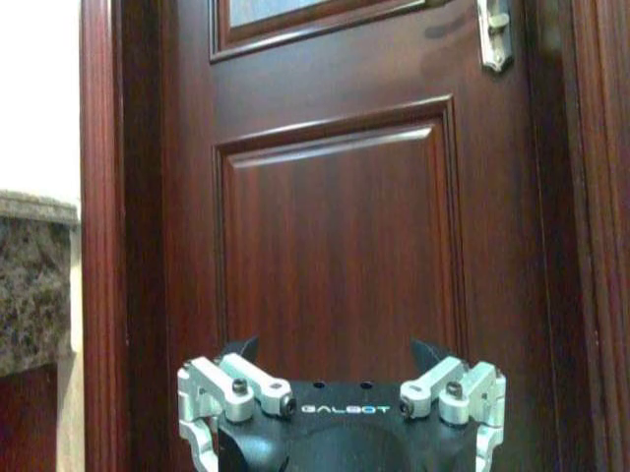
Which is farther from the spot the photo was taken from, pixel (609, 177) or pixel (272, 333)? pixel (272, 333)
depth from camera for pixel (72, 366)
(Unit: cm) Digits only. 57.0
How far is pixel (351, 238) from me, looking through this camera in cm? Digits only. 56.6
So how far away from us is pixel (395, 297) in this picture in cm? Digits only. 54.4
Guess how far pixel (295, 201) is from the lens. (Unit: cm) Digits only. 59.5
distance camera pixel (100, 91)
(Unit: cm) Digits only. 56.8
